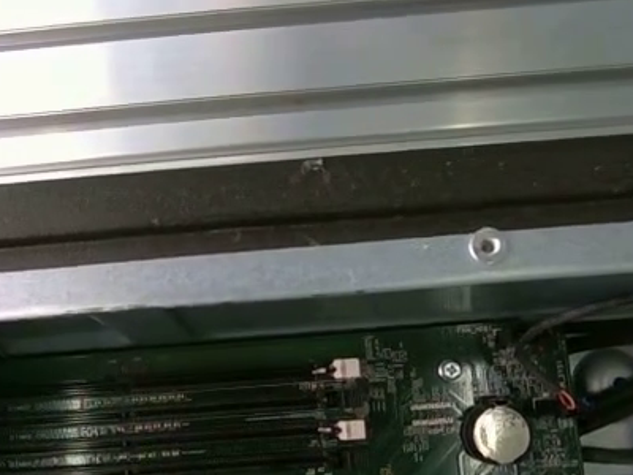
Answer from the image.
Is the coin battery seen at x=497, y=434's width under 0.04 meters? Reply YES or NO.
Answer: YES
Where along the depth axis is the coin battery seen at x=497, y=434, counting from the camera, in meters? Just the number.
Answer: 0.220
